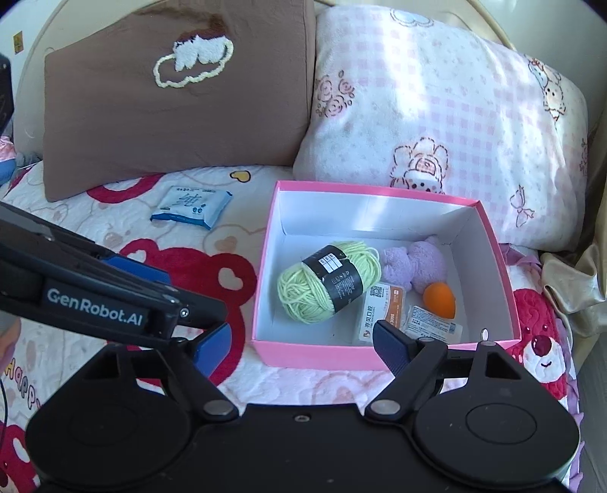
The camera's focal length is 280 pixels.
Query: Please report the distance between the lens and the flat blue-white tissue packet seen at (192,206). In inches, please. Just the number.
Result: 16.6
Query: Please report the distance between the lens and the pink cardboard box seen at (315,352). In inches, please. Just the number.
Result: 9.8
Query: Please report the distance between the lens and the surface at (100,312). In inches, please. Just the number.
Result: 2.7
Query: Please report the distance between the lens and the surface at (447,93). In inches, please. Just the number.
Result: 13.3
